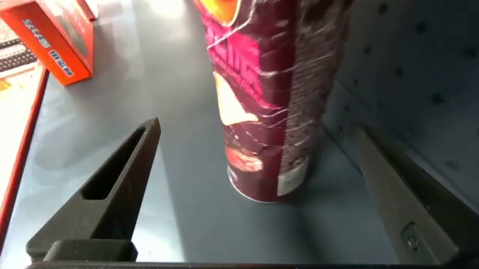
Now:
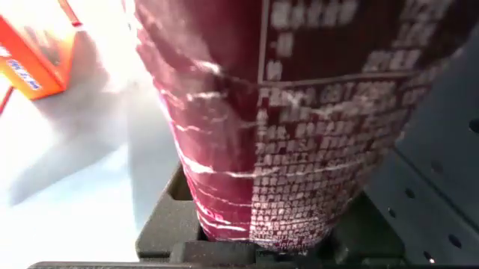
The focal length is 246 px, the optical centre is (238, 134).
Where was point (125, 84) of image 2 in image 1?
[143, 68]
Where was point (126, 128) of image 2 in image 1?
[150, 104]
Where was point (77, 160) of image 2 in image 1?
[112, 130]
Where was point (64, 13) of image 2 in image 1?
[82, 10]
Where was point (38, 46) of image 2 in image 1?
[70, 38]
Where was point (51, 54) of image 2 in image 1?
[78, 45]
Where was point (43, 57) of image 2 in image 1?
[74, 47]
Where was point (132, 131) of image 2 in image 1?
[155, 106]
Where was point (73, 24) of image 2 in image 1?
[90, 19]
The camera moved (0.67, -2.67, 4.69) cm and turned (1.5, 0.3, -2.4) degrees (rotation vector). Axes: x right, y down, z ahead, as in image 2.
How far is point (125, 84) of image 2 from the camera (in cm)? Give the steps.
Match in image 1: (143, 68)
Lens distortion: small
Without the rotation = (143, 68) rotated by (-1.5, -0.3, 2.4) degrees = (145, 71)
Shift in x = 145 - 125 = 20 px
Pixels from centre = 145 - 238 = -93 px
Depth = (focal length * move right - pixels from centre * move ahead) / shift = (246 * 0.67 - (-93) * 4.69) / 20 = (164.82 - (-436.17)) / 20 = 600.99 / 20 = 30.0 cm
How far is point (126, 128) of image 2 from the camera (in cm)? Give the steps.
Match in image 1: (150, 104)
Lens distortion: small
Without the rotation = (150, 104) rotated by (-1.5, -0.3, 2.4) degrees = (150, 107)
Shift in x = 150 - 126 = 24 px
Pixels from centre = 150 - 238 = -88 px
Depth = (focal length * move right - pixels from centre * move ahead) / shift = (246 * 0.67 - (-88) * 4.69) / 24 = (164.82 - (-412.72)) / 24 = 577.54 / 24 = 24.1 cm
